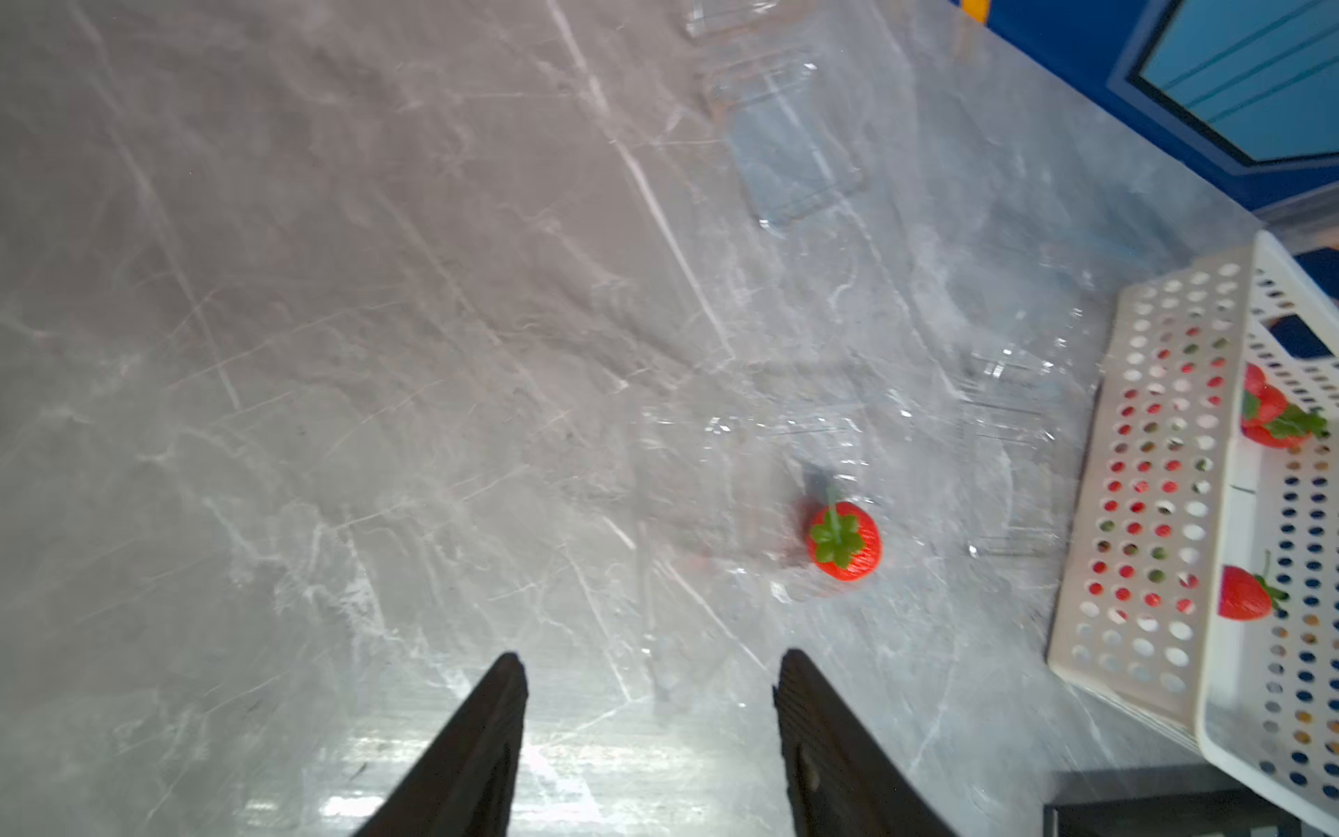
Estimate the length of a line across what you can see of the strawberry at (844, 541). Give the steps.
Real size ≈ 3.8 cm
Edge pixels: (819, 567), (870, 516)
Apparent size = √((870 - 819)² + (567 - 516)²) = 72 px
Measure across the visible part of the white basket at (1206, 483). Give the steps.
Real size ≈ 32.4 cm
Edge pixels: (1193, 266), (1193, 745)
Apparent size = 745 - 266 = 479 px
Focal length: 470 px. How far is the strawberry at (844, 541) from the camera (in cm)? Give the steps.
Distance = focal length · real size / apparent size = 470 · 3.8 / 72 = 24.8 cm
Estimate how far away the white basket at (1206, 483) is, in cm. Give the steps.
Distance = focal length · real size / apparent size = 470 · 32.4 / 479 = 31.8 cm
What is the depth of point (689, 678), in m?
0.250
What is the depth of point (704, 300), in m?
0.275
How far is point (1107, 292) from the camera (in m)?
0.403
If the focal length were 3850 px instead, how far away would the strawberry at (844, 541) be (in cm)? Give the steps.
Distance = focal length · real size / apparent size = 3850 · 3.8 / 72 = 203.2 cm
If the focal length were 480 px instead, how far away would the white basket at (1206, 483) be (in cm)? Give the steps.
Distance = focal length · real size / apparent size = 480 · 32.4 / 479 = 32.5 cm
